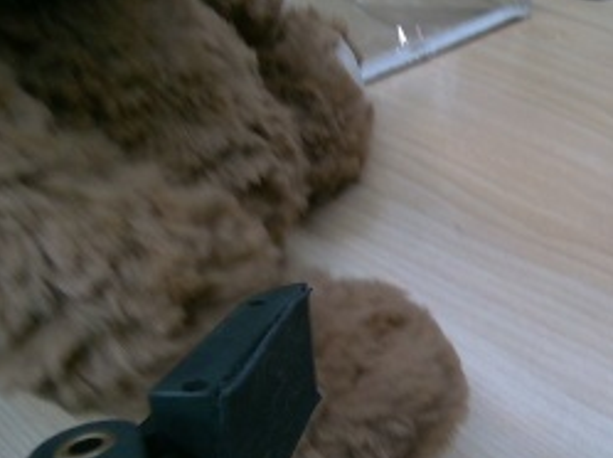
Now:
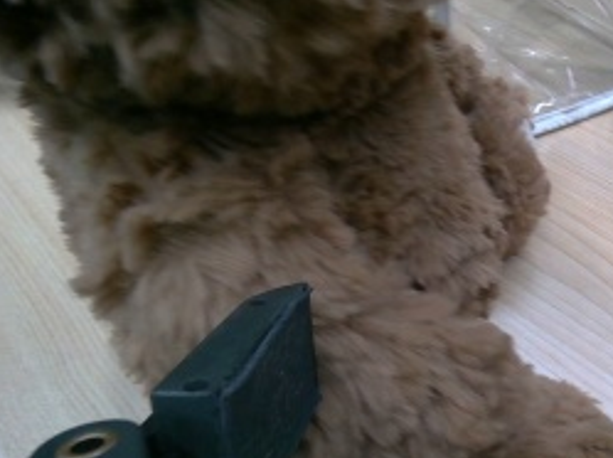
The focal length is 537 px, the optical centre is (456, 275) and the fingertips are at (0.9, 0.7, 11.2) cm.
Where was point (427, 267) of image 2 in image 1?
[169, 155]
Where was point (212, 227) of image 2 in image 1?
out of view
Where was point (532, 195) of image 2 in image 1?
[351, 116]
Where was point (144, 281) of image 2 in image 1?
out of view
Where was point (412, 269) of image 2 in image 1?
[151, 157]
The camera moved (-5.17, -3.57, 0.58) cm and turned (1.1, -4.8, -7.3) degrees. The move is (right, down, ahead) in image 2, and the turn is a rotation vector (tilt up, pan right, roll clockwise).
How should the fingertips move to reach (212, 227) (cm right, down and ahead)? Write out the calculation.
In image 1: out of view, so can't triangulate
Depth ≈ 12.8 cm
Right of the camera = (x - centre x) · depth / focal length = (212 - 456) · 12.8 / 537 = -5.8 cm
Down from the camera = (y - centre y) · depth / focal length = (227 - 275) · 12.8 / 537 = -1.1 cm
Offset = (right, down, depth) - fingertips = (-5.8, -1.1, 12.8) - (0.9, 0.7, 11.2) = (-6.7, -1.8, 1.6) cm
Is that point where the fingertips would close? no
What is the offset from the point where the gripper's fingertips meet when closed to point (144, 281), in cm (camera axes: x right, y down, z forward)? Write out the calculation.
In image 1: out of view, so can't triangulate
Depth ≈ 12.9 cm
Right of the camera = (x - centre x) · depth / focal length = (144 - 456) · 12.9 / 537 = -7.5 cm
Down from the camera = (y - centre y) · depth / focal length = (281 - 275) · 12.9 / 537 = 0.1 cm
Offset = (right, down, depth) - fingertips = (-7.5, 0.1, 12.9) - (0.9, 0.7, 11.2) = (-8.4, -0.6, 1.7) cm
Is that point where the fingertips would close? no
